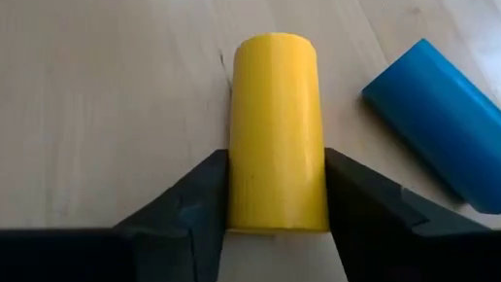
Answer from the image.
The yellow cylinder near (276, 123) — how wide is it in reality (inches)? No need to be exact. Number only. 1
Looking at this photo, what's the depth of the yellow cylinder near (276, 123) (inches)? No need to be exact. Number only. 4
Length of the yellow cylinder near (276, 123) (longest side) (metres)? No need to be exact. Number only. 0.06
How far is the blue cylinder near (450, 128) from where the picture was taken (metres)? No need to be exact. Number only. 0.10
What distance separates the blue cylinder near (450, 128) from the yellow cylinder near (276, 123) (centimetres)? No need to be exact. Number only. 6
